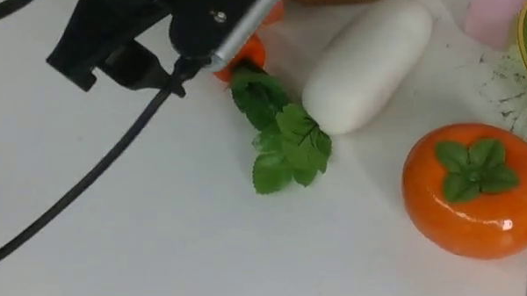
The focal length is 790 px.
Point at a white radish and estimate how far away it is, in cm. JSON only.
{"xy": [371, 55], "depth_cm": 52.7}
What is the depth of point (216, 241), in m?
0.51
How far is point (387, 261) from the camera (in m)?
0.49
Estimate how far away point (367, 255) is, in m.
0.49
